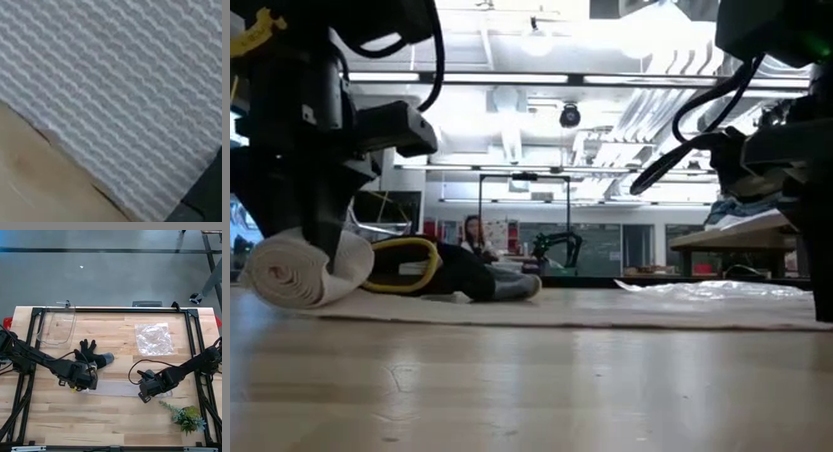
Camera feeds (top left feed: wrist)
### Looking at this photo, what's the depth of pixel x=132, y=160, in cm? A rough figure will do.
11cm or so.

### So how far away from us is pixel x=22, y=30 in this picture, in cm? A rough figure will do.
It's about 11cm away.

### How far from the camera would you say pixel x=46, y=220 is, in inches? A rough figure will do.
The depth is 5in.

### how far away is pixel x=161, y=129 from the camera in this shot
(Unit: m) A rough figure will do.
Roughly 0.11m from the viewpoint.

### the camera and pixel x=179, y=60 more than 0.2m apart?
no

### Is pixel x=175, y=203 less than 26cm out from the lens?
yes

